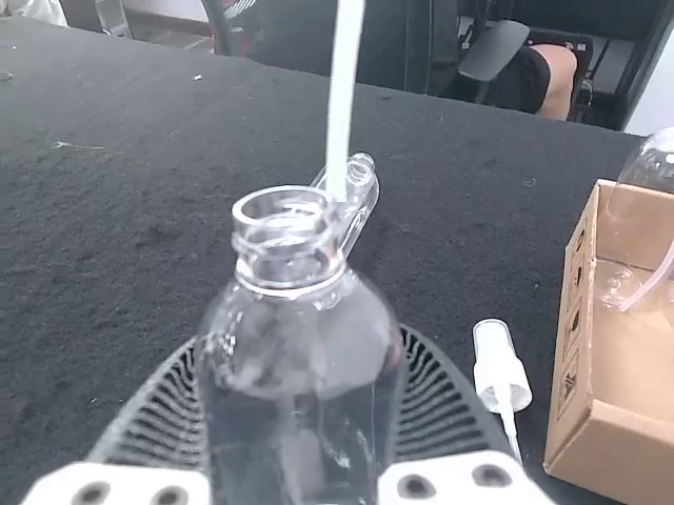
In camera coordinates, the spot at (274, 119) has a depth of 14.7 inches.
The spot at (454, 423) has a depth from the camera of 4.3 inches.
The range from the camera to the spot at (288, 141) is 13.8 inches.
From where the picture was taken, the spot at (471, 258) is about 10.6 inches away.
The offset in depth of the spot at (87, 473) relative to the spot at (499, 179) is -8.7 inches.
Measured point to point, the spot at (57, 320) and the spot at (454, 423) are 8.8 inches apart.
